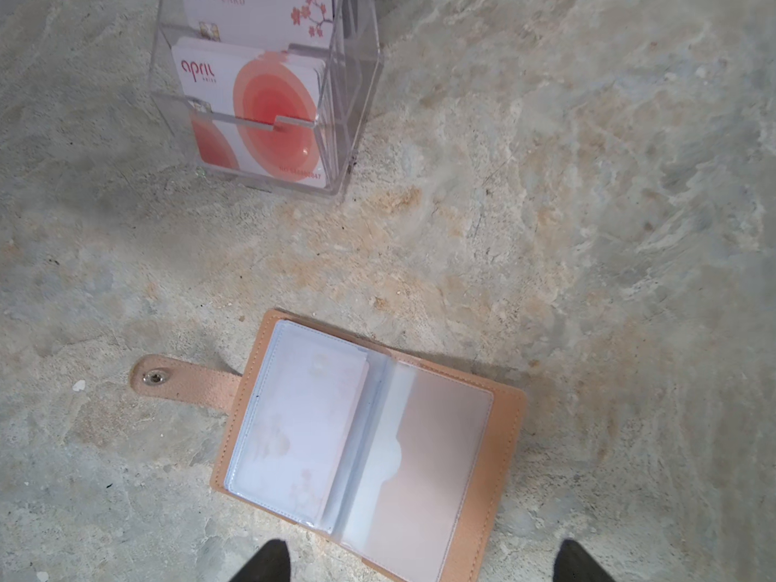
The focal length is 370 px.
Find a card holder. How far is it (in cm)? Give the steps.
Position in the image: (369, 443)
Edges: (229, 417), (497, 506)
Apparent size = √((497 - 229)² + (506 - 417)²) = 282 px
True size ≈ 16.3 cm
Depth = focal length × true size / apparent size = 370 × 16.3 / 282 = 21.4 cm
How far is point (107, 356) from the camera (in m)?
0.241
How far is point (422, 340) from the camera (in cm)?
21.6
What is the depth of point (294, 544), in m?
0.211
